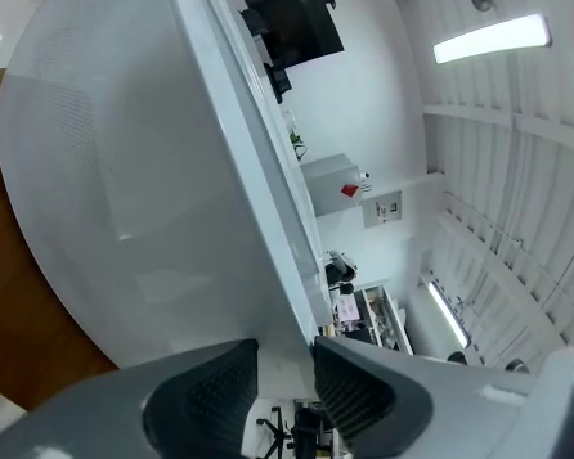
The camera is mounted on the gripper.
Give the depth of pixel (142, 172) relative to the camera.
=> 67 millimetres
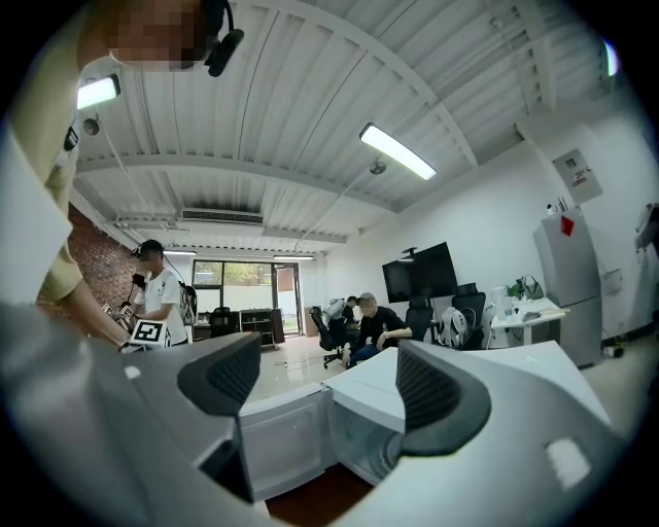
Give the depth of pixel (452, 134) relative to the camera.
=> 1581 millimetres
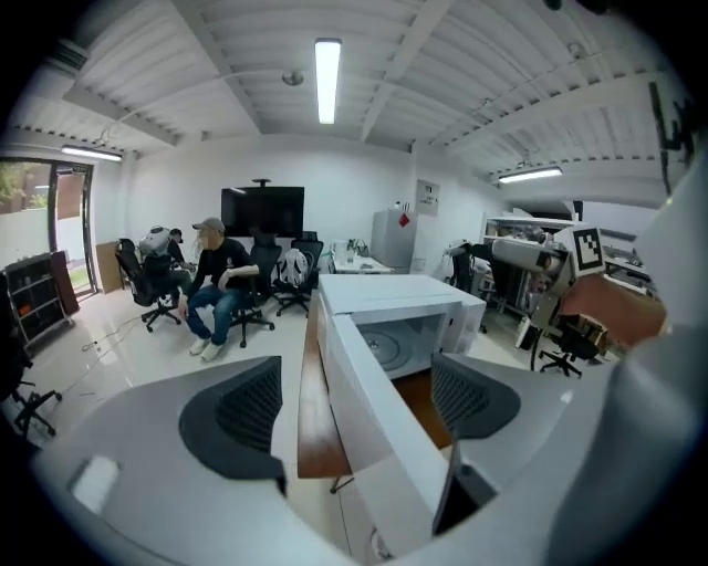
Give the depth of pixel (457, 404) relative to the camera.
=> 58 millimetres
